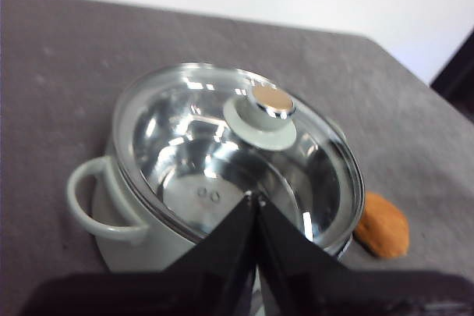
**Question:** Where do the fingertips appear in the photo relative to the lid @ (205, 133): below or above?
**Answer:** below

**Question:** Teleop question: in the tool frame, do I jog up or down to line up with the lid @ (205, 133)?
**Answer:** down

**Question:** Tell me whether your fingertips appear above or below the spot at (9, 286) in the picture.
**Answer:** above

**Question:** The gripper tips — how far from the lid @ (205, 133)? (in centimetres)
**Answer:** 28 cm

